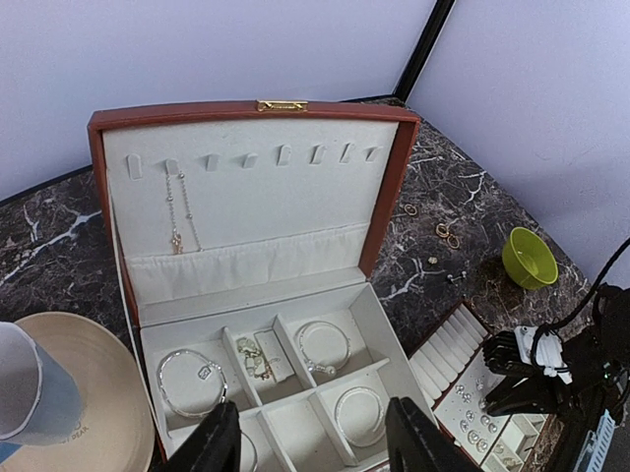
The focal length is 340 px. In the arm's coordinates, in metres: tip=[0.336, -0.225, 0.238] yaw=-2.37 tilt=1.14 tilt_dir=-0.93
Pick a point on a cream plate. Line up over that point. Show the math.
Cream plate: at (112, 440)
Going straight down, the gripper lands at: (247, 453)
Gap right in the picture ≈ -0.122 m
Gap up in the picture ≈ -0.007 m, ignoring height (the point only appears above the landing spot because of the viewpoint)
Picture right, in the arm's axes = (cos(yaw), sin(yaw)) = (cos(-2.37), sin(-2.37)) = (-0.717, -0.697)
Picture up, in the arm's axes = (-sin(yaw), cos(yaw)) = (0.697, -0.717)
Move = gap right * picture right + gap up * picture up = -0.122 * (-0.717, -0.697) + (-0.007) * (0.697, -0.717) = (0.083, 0.090) m
Goal = tip + move = (0.336, -0.225) + (0.083, 0.090) = (0.419, -0.135) m
Length of the move = sqrt(0.083^2 + 0.090^2) = 0.122 m
Lined up before the move (within 0.02 m)? 0.122 >= 0.02, so no
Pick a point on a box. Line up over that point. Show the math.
Box: at (283, 199)
Going straight down, the gripper lands at: (247, 453)
Gap right in the picture ≈ -0.001 m
Gap up in the picture ≈ 0.173 m
Picture right, in the arm's axes = (cos(yaw), sin(yaw)) = (cos(-2.37), sin(-2.37)) = (-0.717, -0.697)
Picture up, in the arm's axes = (-sin(yaw), cos(yaw)) = (0.697, -0.717)
Move = gap right * picture right + gap up * picture up = -0.001 * (-0.717, -0.697) + 0.173 * (0.697, -0.717) = (0.121, -0.123) m
Goal = tip + move = (0.336, -0.225) + (0.121, -0.123) = (0.457, -0.348) m
Length of the move = sqrt(0.121^2 + (-0.123)^2) = 0.173 m
Lined up before the move (within 0.02 m)? 0.173 >= 0.02, so no
